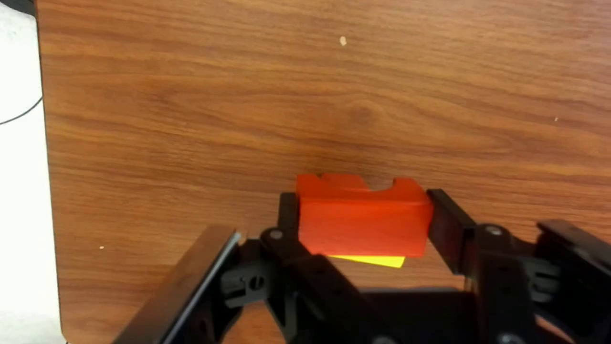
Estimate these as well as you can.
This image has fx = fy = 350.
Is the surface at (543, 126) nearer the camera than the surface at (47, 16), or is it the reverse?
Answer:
The surface at (47, 16).
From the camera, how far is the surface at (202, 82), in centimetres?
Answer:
22.6 cm.
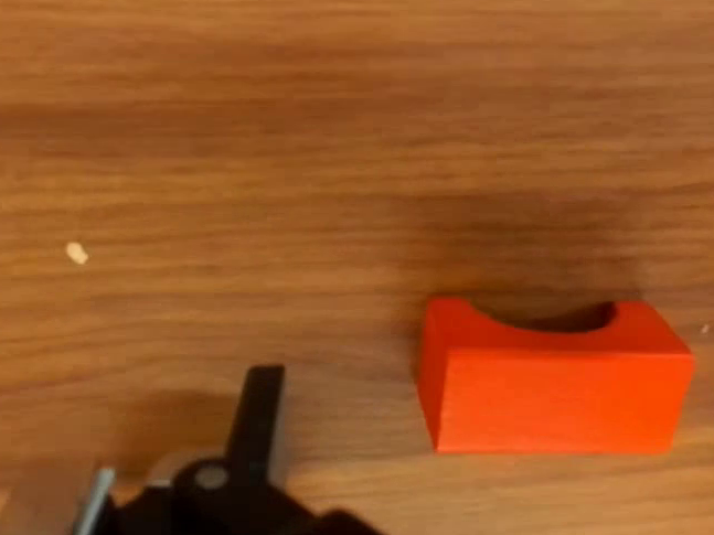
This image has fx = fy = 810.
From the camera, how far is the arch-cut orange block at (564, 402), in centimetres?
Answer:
18.2 cm.
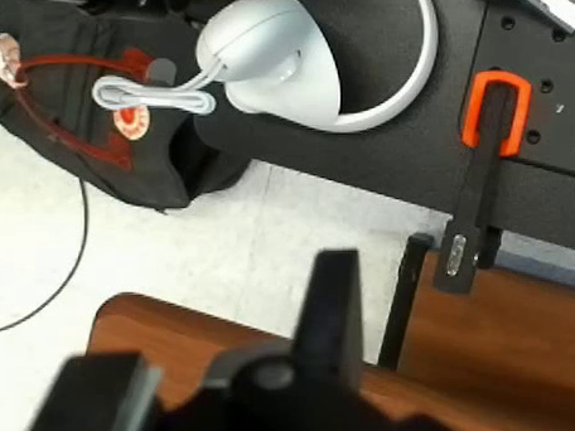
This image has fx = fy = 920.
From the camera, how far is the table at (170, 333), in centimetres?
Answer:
49.3 cm.
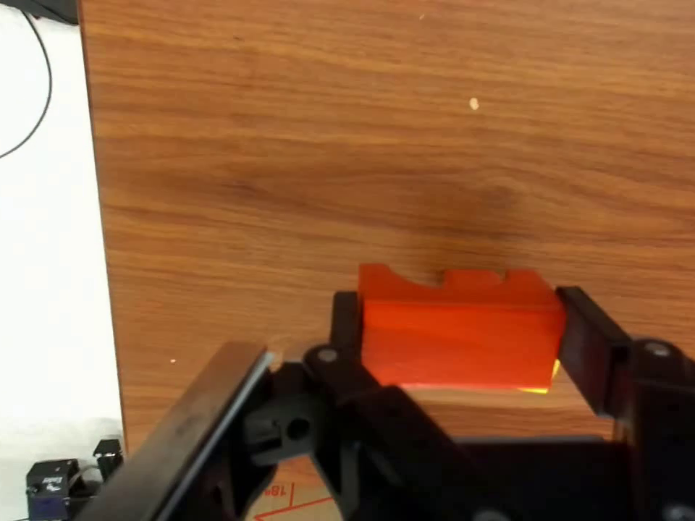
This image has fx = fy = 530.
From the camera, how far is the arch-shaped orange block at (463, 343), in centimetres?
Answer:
15.4 cm.
